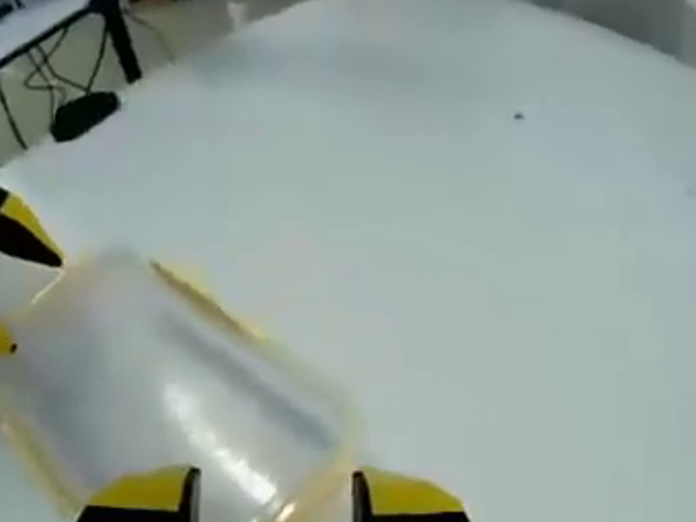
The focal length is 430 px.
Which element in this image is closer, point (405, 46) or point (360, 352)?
point (360, 352)

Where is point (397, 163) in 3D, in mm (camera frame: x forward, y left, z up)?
(367, -44, 83)

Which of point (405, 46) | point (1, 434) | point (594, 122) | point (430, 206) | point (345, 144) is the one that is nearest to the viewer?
point (1, 434)

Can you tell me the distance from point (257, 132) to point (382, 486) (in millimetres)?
376

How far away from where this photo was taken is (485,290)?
276mm

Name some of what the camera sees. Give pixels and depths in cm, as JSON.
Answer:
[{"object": "container", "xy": [169, 397], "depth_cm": 22.8}]

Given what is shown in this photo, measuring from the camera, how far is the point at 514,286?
278mm

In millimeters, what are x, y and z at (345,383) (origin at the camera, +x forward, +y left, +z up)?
(236, 0, -67)

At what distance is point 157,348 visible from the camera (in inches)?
9.83

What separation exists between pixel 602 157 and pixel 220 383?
40.6 cm

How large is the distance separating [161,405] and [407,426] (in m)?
0.139

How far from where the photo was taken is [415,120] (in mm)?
417

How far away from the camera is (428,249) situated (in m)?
0.300

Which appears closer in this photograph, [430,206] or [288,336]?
[288,336]

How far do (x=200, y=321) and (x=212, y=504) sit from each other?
11.7 centimetres

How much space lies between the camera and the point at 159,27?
123.02 inches

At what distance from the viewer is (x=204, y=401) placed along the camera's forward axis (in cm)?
22.7

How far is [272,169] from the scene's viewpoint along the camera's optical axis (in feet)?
1.210
